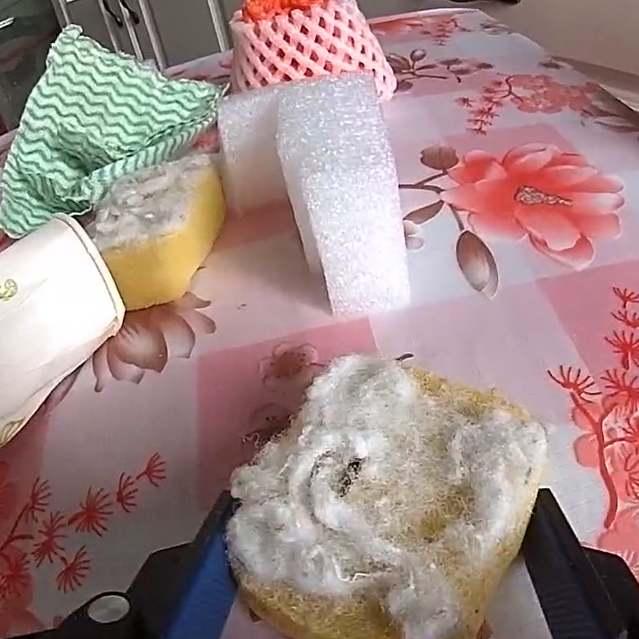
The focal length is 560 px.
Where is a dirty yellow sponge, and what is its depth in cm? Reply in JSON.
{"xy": [388, 484], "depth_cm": 10.9}
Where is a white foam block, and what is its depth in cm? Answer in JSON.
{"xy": [345, 196], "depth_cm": 15.1}
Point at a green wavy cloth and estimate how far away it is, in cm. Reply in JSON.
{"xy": [95, 134], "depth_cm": 22.3}
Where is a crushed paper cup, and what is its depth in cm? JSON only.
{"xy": [5, 328], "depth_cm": 14.5}
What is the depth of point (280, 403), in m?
0.16
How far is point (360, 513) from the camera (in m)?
0.10
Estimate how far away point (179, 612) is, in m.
0.08
